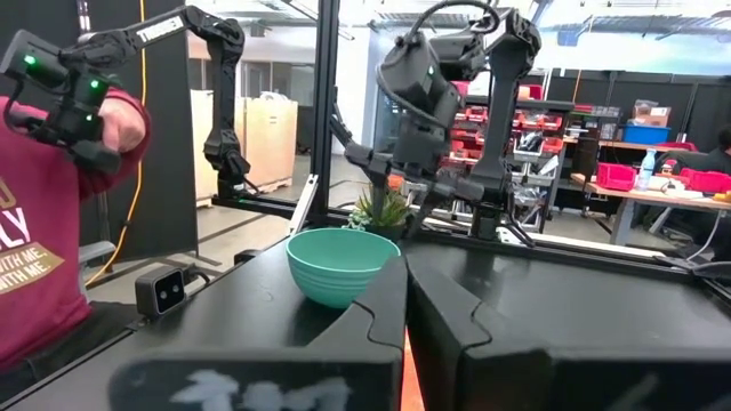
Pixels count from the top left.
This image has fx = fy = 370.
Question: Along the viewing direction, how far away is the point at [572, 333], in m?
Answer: Roughly 0.462 metres

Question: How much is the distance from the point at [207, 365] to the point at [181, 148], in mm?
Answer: Roughly 2706 millimetres

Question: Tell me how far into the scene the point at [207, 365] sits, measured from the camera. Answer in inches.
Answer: Roughly 1.4 inches

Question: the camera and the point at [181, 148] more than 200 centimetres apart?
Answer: Yes

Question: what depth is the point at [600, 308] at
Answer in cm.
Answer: Roughly 52.9 centimetres

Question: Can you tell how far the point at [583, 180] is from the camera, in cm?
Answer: Roughly 235.1 centimetres

